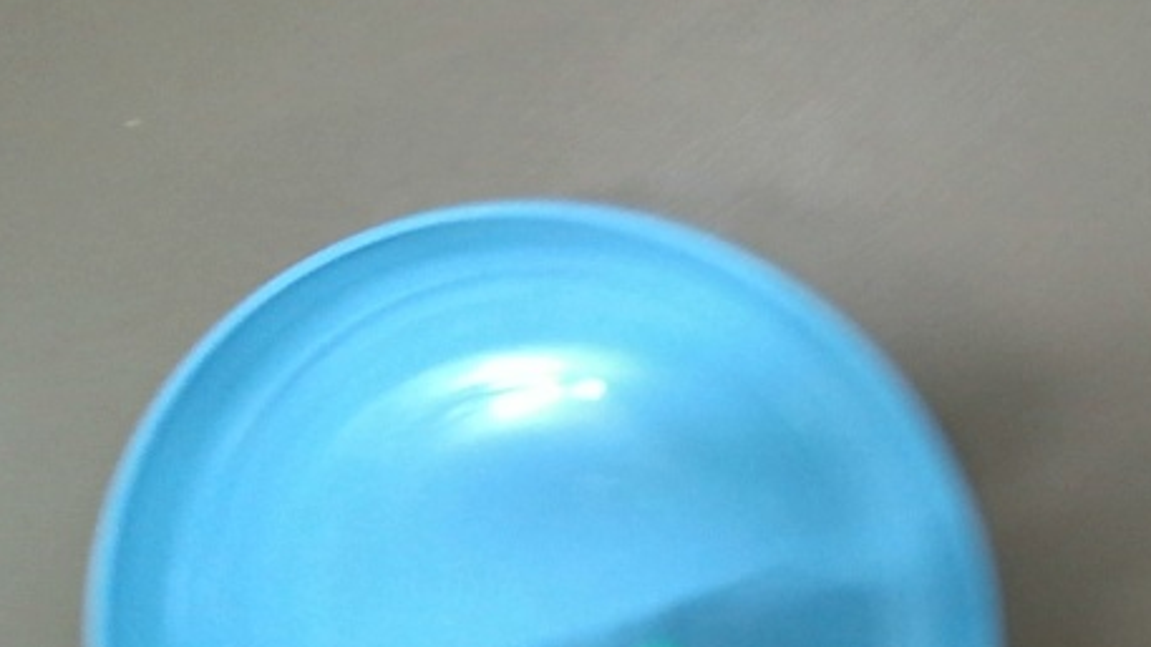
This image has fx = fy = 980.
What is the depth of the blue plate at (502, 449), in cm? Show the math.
Actual size ≈ 20.2 cm
Edge pixels: (94, 554), (969, 504)
Size in pixels = √((969 − 94)² + (554 − 504)²) = 876 px
Depth = focal length × actual size / size in pixels = 980 × 20.2 / 876 = 22.6 cm
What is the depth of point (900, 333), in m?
0.231
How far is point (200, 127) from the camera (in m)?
0.235
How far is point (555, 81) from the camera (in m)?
0.230
